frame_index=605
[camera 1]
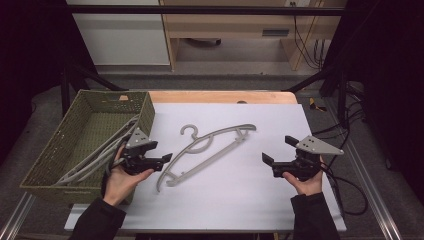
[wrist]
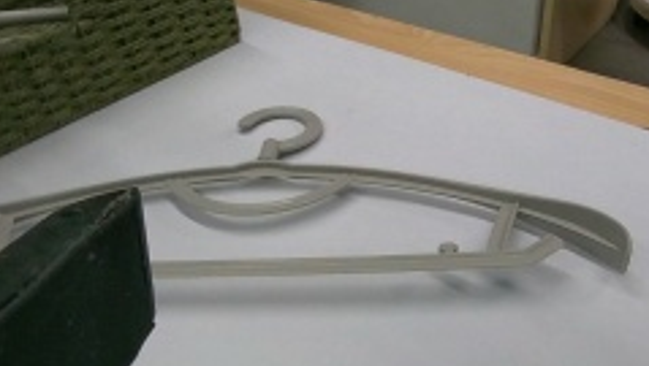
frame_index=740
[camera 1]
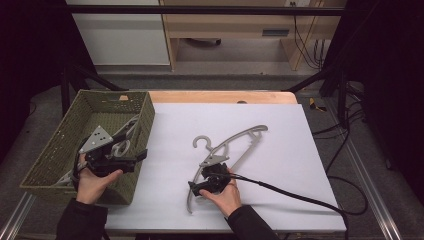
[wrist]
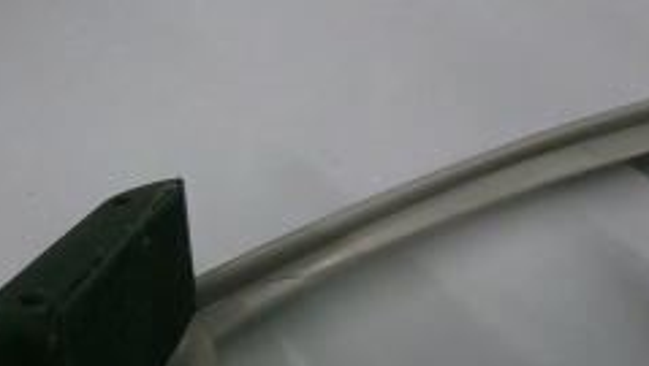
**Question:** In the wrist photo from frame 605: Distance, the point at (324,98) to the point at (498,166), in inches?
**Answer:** 6.2

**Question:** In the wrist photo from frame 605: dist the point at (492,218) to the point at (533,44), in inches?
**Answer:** 51.9

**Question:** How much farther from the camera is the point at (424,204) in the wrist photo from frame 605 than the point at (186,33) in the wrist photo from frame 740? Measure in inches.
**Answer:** 8.0

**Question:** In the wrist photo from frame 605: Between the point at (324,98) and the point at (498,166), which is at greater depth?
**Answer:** point at (324,98)

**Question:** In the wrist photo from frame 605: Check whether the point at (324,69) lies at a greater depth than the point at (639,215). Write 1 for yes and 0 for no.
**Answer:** 1

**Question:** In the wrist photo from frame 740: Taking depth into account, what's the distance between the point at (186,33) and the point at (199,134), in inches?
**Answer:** 1.3

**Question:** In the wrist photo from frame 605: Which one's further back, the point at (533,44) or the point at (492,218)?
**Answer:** point at (533,44)

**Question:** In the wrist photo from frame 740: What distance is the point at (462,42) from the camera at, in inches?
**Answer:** 5.4

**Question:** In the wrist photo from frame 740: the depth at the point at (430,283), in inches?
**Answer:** 4.5

